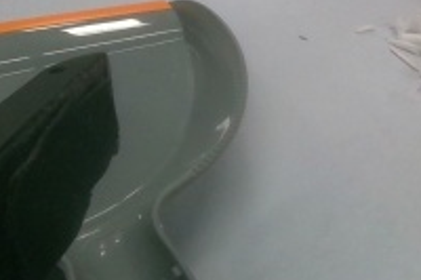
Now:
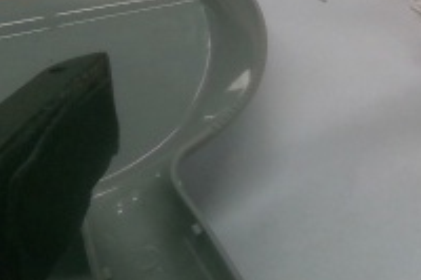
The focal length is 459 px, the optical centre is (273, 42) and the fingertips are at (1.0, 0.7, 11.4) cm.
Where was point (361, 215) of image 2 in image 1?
[337, 252]
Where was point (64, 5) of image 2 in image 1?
[49, 45]
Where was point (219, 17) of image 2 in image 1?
[202, 56]
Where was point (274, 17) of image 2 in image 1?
[255, 56]
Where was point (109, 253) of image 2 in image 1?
out of view
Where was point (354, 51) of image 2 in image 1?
[333, 88]
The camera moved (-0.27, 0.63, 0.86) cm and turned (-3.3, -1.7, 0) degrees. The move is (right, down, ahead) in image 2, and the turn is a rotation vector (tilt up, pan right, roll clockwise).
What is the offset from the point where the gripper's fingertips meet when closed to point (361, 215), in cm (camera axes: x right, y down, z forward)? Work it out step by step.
Match in image 1: (337, 252)
Lens distortion: small
Without the rotation = (337, 252) rotated by (3.3, 1.7, 0) degrees = (349, 222)
Shift in x = 349 - 361 = -12 px
Pixels from centre = 349 - 273 = 76 px
Depth = (focal length * move right - pixels from centre * move ahead) / shift = (459 * (-0.27) - 76 * 0.86) / (-12) = (-123.93 - 65.36) / (-12) = -189.29 / (-12) = 15.8 cm
Right of the camera = (x - centre x) * depth / focal length = (361 - 273) * 15.8 / 459 = 3.0 cm
Down from the camera = (y - centre y) * depth / focal length = (215 - 42) * 15.8 / 459 = 6.0 cm
From the fingertips = (right, down, depth) - fingertips = (3.0, 6.0, 15.8) - (1.0, 0.7, 11.4) = (2.0, 5.3, 4.4) cm
Between the fingers? no
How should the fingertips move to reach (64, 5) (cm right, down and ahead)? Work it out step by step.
Match in image 1: (49, 45)
Lens distortion: small
Without the rotation = (49, 45) rotated by (3.3, 1.7, 0) degrees = (65, 19)
Shift in y = 19 - 5 = 14 px
Pixels from centre = 19 - 42 = -23 px
Depth = (focal length * move down - pixels from centre * move ahead) / shift = (459 * 0.63 - (-23) * 0.86) / 14 = (289.17 - (-19.78)) / 14 = 308.95 / 14 = 22.1 cm
Right of the camera = (x - centre x) * depth / focal length = (64 - 273) * 22.1 / 459 = -10.1 cm
Down from the camera = (y - centre y) * depth / focal length = (5 - 42) * 22.1 / 459 = -1.8 cm
From the fingertips = (right, down, depth) - fingertips = (-10.1, -1.8, 22.1) - (1.0, 0.7, 11.4) = (-11.1, -2.5, 10.7) cm
Between the fingers? no
